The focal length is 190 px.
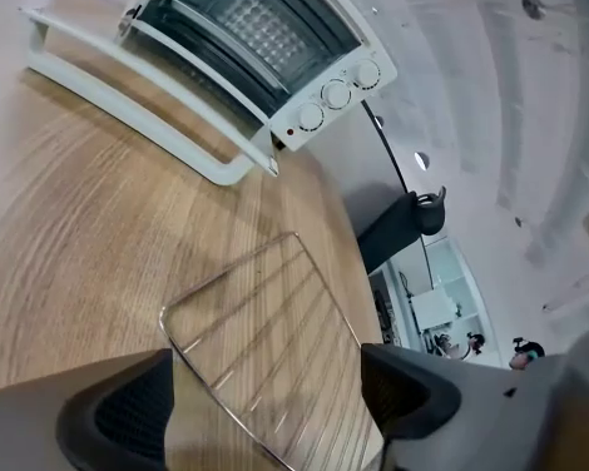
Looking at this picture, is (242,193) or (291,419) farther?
(242,193)

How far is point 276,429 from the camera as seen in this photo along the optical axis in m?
0.100

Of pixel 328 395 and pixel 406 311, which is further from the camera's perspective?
pixel 406 311

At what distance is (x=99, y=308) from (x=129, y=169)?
10.0 cm

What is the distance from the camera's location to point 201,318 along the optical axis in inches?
4.12

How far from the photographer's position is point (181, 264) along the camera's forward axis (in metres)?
0.111

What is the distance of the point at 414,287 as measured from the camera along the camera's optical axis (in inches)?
63.31

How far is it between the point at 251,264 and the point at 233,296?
38 millimetres

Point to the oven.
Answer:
(253, 25)

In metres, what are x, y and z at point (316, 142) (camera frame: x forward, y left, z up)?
(0.615, -0.077, 0.313)

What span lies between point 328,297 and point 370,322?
0.184 meters

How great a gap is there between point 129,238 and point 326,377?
0.741ft

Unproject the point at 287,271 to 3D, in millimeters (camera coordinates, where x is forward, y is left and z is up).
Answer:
(207, 7, -40)

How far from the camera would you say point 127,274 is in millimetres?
80

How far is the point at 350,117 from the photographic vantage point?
55.5cm

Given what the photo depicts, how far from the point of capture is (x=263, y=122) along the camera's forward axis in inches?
12.36

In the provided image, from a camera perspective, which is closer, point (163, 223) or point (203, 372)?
point (203, 372)

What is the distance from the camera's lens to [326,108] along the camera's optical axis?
1.001 feet

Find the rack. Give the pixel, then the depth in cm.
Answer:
[266, 326], 14.5 cm
